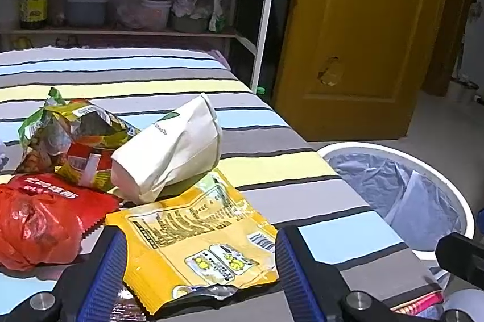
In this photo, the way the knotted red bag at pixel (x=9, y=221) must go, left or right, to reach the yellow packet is right.
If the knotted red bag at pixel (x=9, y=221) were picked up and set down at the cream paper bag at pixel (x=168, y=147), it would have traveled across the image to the right.
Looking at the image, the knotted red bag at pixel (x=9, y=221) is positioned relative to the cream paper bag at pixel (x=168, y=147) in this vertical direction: down.
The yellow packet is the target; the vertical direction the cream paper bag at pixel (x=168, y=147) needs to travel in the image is down.
